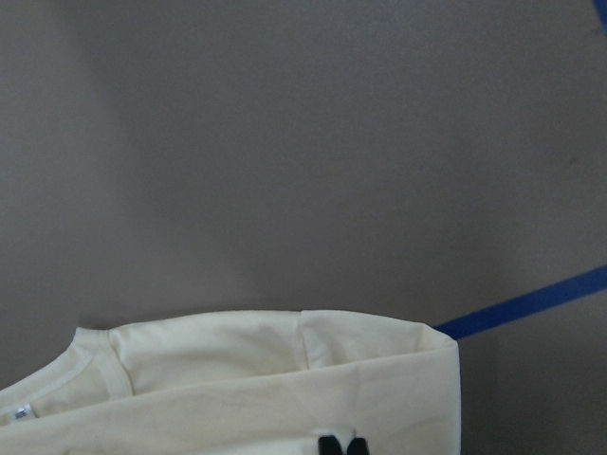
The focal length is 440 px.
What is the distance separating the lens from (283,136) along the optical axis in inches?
8.33

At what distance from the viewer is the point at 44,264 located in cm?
25.8

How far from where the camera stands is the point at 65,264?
25.4 cm

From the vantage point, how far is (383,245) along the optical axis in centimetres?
21.0

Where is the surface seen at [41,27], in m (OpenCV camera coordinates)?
(-0.142, -0.107, 0.235)

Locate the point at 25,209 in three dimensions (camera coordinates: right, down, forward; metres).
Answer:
(-0.163, -0.009, 0.255)

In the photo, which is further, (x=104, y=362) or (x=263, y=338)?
(x=104, y=362)

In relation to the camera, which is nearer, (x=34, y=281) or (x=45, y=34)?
(x=45, y=34)

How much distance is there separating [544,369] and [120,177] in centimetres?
23.2

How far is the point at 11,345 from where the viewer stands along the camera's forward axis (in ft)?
0.902

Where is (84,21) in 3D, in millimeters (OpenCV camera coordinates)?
(-115, -107, 229)

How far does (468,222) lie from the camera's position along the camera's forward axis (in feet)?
0.654

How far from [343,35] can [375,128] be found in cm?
4.4

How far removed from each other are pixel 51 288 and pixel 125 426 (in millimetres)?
92

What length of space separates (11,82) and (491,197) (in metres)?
0.262

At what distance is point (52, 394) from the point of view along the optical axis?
10.49 inches

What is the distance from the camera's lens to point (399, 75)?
0.643 ft

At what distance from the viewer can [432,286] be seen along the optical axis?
0.682 feet

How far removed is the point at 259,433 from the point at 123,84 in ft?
0.641

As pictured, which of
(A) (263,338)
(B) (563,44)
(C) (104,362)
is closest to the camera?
(B) (563,44)

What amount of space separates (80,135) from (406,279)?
0.621ft

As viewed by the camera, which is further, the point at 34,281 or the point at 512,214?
the point at 34,281

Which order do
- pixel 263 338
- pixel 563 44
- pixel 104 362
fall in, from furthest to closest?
pixel 104 362, pixel 263 338, pixel 563 44
